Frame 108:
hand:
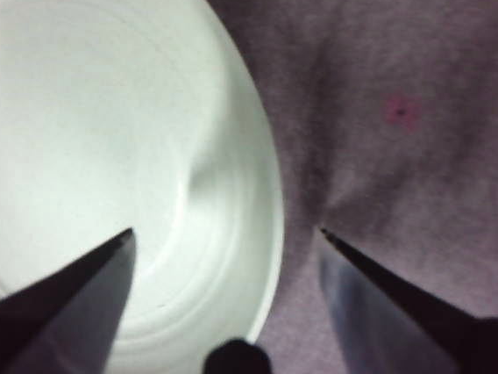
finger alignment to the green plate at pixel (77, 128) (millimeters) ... left: 66, up: 24
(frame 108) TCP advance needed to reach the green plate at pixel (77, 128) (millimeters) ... 48
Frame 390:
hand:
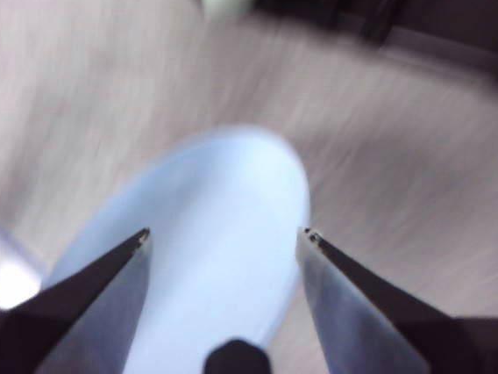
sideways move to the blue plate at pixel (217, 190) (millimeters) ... left: 11
